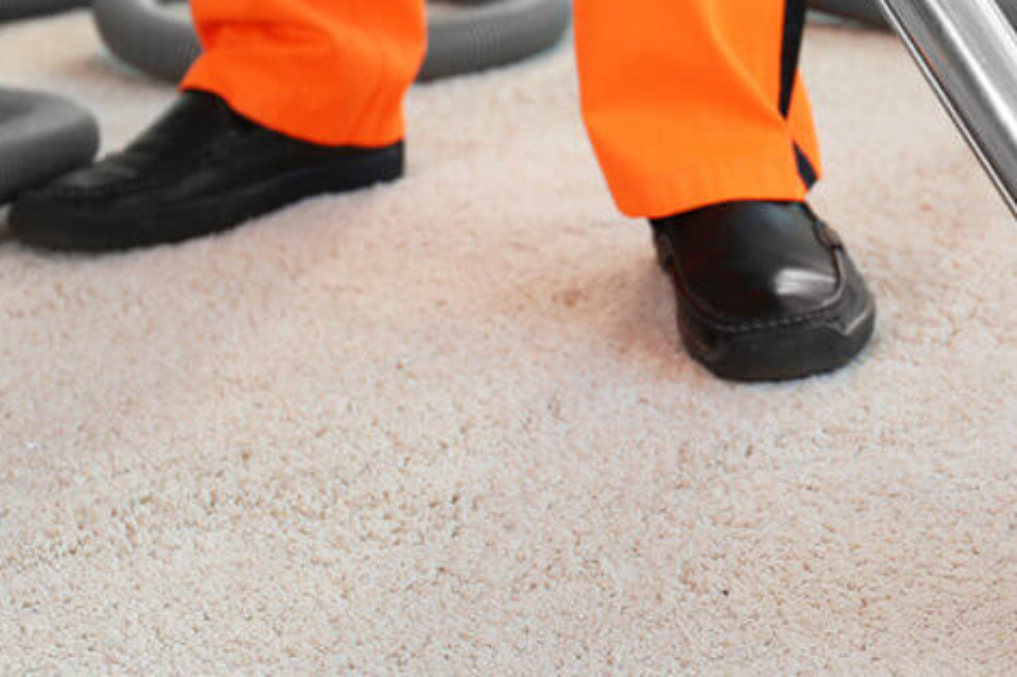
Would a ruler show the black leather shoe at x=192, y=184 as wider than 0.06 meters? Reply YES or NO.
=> YES
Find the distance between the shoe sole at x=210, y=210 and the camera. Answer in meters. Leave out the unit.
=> 2.13
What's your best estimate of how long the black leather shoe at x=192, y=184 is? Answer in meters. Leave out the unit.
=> 0.27
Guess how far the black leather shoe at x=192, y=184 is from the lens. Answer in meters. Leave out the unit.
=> 2.12
